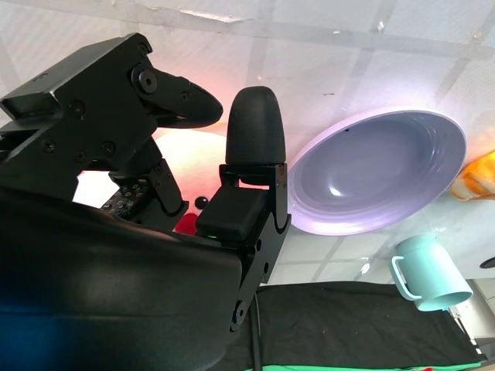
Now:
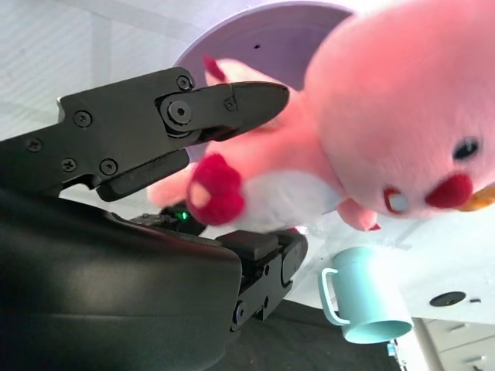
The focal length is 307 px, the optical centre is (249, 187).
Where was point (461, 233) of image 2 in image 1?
out of view
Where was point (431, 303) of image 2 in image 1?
[481, 266]
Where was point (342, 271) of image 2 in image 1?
[407, 257]
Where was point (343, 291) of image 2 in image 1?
[411, 273]
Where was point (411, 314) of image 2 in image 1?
[465, 278]
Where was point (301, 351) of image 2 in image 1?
[364, 317]
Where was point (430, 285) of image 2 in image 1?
[479, 253]
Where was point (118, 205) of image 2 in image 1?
hidden
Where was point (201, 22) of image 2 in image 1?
[309, 120]
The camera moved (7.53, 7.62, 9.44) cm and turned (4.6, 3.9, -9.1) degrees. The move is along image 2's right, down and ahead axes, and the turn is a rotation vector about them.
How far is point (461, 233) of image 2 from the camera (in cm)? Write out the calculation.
Same point in image 1: out of view, so can't triangulate
Depth ≈ 38.6 cm
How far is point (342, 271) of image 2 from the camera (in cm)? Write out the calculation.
Same point in image 1: (407, 257)
Lens distortion: small
Without the rotation = (407, 257) rotated by (-4.6, -3.9, 9.1) degrees = (370, 303)
Shift in y = 303 - 271 = 32 px
Pixels from centre = 303 - 187 = 116 px
Depth = (focal length · move down - pixels from centre · move ahead) / shift = (307 · 7.62 - 116 · 9.44) / 32 = (2339.34 - 1095.04) / 32 = 1244.3 / 32 = 38.9 cm
